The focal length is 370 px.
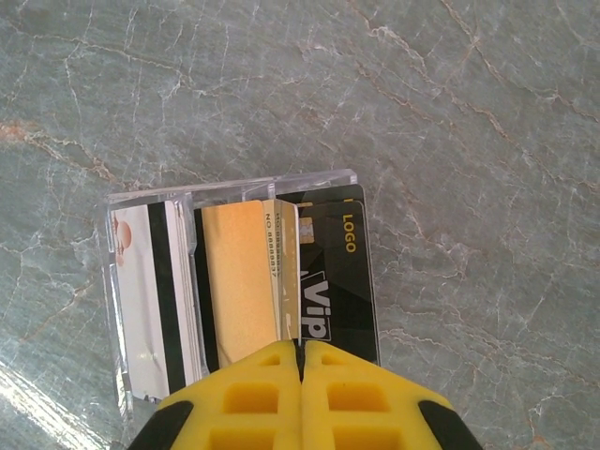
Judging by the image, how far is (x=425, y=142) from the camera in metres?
0.23

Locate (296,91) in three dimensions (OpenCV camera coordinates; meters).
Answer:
(-0.004, -0.074, 0.208)

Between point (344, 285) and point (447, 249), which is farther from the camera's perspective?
point (447, 249)

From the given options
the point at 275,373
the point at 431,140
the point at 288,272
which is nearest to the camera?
the point at 275,373

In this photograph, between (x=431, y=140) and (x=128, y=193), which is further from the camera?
(x=431, y=140)

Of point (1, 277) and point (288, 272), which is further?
point (1, 277)

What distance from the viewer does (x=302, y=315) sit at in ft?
0.51

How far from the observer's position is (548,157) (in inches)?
9.64

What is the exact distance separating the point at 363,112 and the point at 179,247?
132 mm

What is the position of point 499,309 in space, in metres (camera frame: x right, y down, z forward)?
(0.127, 0.057, 0.236)

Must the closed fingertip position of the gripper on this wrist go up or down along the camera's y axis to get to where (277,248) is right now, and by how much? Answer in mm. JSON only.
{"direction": "up", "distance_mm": 25}

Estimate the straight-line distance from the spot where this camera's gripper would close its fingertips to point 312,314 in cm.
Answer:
6.2

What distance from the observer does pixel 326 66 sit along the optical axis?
21.2 cm

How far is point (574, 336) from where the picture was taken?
249 mm

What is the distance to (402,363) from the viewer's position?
221 mm

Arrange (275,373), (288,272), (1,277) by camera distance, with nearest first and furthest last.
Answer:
(275,373), (288,272), (1,277)

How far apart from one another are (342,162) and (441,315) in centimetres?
11.3

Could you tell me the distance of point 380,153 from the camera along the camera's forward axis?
218 millimetres

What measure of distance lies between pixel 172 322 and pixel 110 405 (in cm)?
7.7

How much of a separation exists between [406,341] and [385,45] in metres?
0.18

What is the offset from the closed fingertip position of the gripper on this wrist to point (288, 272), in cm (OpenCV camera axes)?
(-0.6, -1.6, 4.8)

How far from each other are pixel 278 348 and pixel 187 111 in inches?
5.98

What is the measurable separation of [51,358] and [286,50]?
20.4 cm

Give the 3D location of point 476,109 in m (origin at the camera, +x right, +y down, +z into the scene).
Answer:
(0.111, -0.072, 0.233)

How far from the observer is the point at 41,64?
180 mm

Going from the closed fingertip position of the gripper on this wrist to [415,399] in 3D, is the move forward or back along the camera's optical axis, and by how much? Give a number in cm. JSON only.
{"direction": "back", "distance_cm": 3.0}

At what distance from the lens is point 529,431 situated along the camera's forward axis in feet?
0.79
